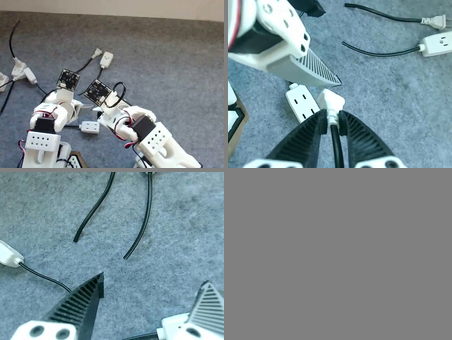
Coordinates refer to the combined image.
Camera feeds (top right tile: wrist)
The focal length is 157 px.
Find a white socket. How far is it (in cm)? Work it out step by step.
Location: (301, 104)
Opposite edges: (291, 106), (310, 94)
Span in pixels = √((310 − 291)² + (106 − 94)²) = 22 px
Real span ≈ 2.8 cm
Depth = focal length × real span ÷ span in pixels = 157 × 2.8 ÷ 22 = 20.0 cm
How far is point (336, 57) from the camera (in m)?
0.23
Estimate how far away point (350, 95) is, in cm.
22.5
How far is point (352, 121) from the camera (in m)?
0.11
